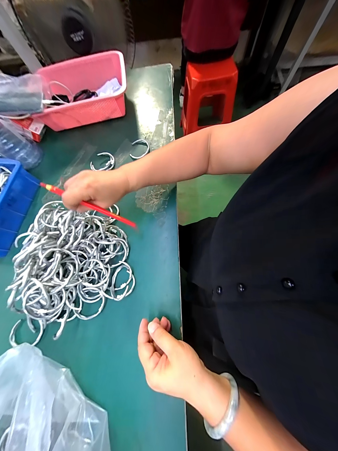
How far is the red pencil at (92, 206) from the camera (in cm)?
27.7
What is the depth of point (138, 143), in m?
0.435
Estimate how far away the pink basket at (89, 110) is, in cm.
47.4
